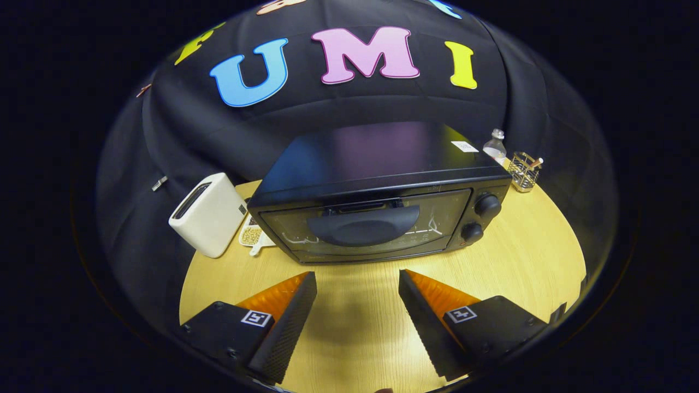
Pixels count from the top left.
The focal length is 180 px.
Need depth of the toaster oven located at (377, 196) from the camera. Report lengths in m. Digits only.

0.160

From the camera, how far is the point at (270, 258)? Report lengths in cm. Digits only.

32.0

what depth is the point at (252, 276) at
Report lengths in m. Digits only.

0.290

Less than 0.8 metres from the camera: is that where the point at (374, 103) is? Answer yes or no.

yes

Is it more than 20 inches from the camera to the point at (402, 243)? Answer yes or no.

no

